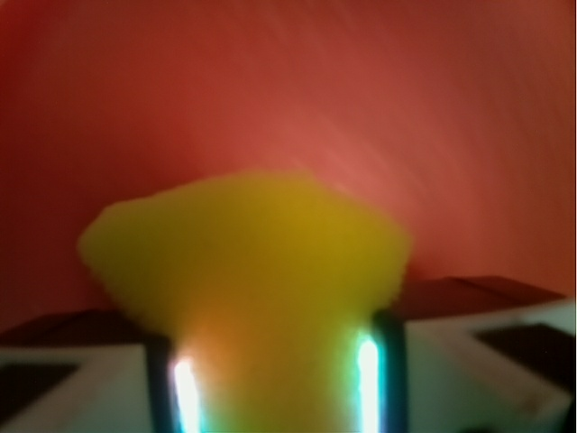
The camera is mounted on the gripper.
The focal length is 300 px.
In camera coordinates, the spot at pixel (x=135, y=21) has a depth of 6.9 centimeters.
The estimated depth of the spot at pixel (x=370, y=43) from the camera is 7.7 centimeters.
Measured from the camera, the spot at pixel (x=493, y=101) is 8.2 centimeters away.
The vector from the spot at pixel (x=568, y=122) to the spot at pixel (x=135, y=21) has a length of 13.3 centimeters.
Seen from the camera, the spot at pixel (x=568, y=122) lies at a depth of 8.6 centimeters.
